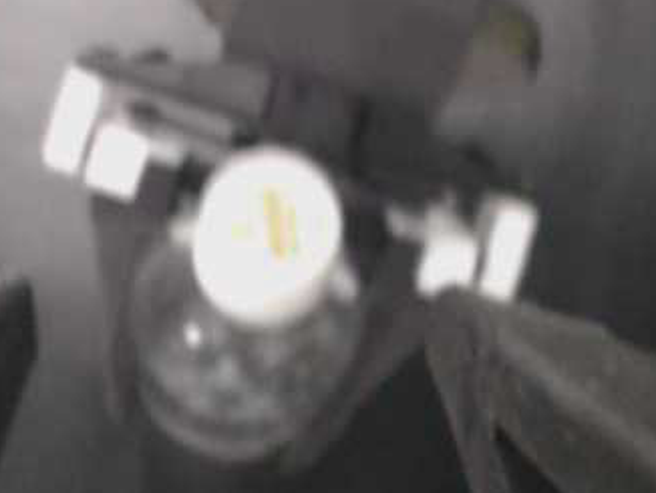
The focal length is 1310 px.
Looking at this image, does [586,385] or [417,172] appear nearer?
[586,385]

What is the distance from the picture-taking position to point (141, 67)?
0.398 m

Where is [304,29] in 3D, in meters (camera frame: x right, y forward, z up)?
(-0.006, 0.319, 0.053)

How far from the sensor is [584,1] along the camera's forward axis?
0.529 m

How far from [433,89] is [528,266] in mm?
182

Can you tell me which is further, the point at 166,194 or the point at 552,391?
the point at 166,194

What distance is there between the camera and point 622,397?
0.109 m

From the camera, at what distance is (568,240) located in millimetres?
497

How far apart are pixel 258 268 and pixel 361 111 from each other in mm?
87

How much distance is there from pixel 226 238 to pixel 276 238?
0.011 meters

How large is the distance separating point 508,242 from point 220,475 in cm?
14.0

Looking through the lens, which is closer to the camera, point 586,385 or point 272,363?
point 586,385

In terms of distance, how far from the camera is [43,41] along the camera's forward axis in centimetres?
50.9

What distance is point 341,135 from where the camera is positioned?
1.192 feet

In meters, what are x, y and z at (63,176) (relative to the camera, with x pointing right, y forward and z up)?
(-0.100, 0.492, 0.027)

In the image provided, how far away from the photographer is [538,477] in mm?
131

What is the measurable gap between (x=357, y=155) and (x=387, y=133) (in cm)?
1.3

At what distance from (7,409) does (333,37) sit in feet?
0.639

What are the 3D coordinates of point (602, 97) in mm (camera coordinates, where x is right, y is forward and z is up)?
(106, 517, 57)

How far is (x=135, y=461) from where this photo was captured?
0.461 m

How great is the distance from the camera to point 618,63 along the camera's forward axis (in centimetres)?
52.1
